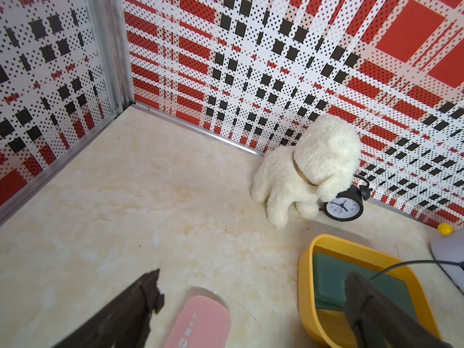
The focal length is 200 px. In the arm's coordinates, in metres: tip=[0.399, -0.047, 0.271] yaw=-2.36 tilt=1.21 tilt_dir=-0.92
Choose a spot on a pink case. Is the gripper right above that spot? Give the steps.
Pink case: pixel (201, 328)
Where the gripper would land: (191, 329)
Error right in the picture ≈ 0.013 m
Error up in the picture ≈ 0.001 m
Picture right, in the arm's axes = (cos(yaw), sin(yaw)) = (cos(-2.36), sin(-2.36)) = (-0.710, -0.704)
Picture up, in the arm's axes = (-sin(yaw), cos(yaw)) = (0.704, -0.710)
Move = error right × picture right + error up × picture up = 0.013 × (-0.710, -0.704) + 0.001 × (0.704, -0.710) = (-0.009, -0.010) m
New position = tip + move = (0.399, -0.047) + (-0.009, -0.010) = (0.390, -0.057) m
Distance to move = √((-0.009)² + (-0.010)²) = 0.013 m
Lined up (within 0.02 m)? 0.013 < 0.02, so yes
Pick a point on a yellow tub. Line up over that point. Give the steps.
Yellow tub: pixel (346, 249)
Where the gripper would land: (191, 329)
Error right in the picture ≈ 0.272 m
Error up in the picture ≈ 0.121 m
Picture right, in the arm's axes = (cos(yaw), sin(yaw)) = (cos(-2.36), sin(-2.36)) = (-0.710, -0.704)
Picture up, in the arm's axes = (-sin(yaw), cos(yaw)) = (0.704, -0.710)
Move = error right × picture right + error up × picture up = 0.272 × (-0.710, -0.704) + 0.121 × (0.704, -0.710) = (-0.108, -0.277) m
New position = tip + move = (0.399, -0.047) + (-0.108, -0.277) = (0.291, -0.324) m
Distance to move = √((-0.108)² + (-0.277)²) = 0.297 m
Lined up before moving (within 0.02 m)? 0.297 ≥ 0.02, so no
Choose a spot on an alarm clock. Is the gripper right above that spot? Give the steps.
Alarm clock: pixel (344, 208)
Where the gripper would land: (191, 329)
Error right in the picture ≈ 0.311 m
Error up in the picture ≈ 0.220 m
Picture right, in the arm's axes = (cos(yaw), sin(yaw)) = (cos(-2.36), sin(-2.36)) = (-0.710, -0.704)
Picture up, in the arm's axes = (-sin(yaw), cos(yaw)) = (0.704, -0.710)
Move = error right × picture right + error up × picture up = 0.311 × (-0.710, -0.704) + 0.220 × (0.704, -0.710) = (-0.066, -0.375) m
New position = tip + move = (0.399, -0.047) + (-0.066, -0.375) = (0.333, -0.422) m
Distance to move = √((-0.066)² + (-0.375)²) = 0.381 m
Lined up (within 0.02 m)? 0.381 ≥ 0.02, so no
